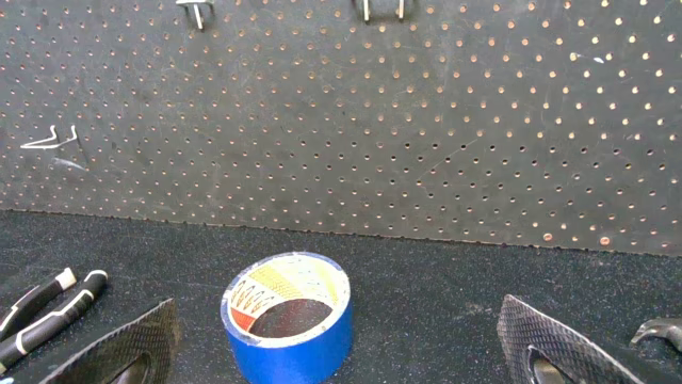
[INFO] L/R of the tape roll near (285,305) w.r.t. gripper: left
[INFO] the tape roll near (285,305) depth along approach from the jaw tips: 14.7 cm
